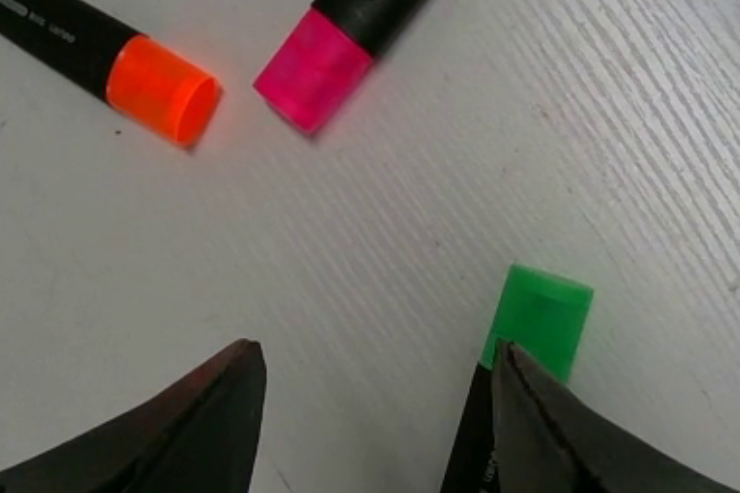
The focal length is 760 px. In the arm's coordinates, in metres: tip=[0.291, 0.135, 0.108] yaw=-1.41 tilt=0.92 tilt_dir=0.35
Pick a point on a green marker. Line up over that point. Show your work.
Green marker: at (543, 308)
Spot straight below the gripper: (462, 331)
Offset right in the image ~ 0.027 m
Offset up in the image ~ 0.009 m
Image right, in the arm's axes = (cos(yaw), sin(yaw)) = (cos(-1.41), sin(-1.41)) = (0.160, -0.987)
Image up, in the arm's axes = (-sin(yaw), cos(yaw)) = (0.987, 0.160)
Move = offset right * image right + offset up * image up = 0.027 * (0.160, -0.987) + 0.009 * (0.987, 0.160) = (0.013, -0.025) m
Target = tip + move = (0.291, 0.135) + (0.013, -0.025) = (0.304, 0.110) m
Distance to move = sqrt(0.013**2 + (-0.025)**2) = 0.028 m
Lined up before the move (within 0.02 m)? 0.028 >= 0.02, so no
